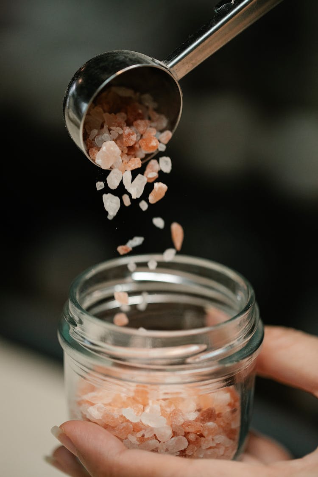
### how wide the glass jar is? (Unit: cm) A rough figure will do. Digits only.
7

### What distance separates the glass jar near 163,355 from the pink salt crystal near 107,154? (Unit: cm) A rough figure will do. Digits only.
6

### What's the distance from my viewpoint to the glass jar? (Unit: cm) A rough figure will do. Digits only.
22

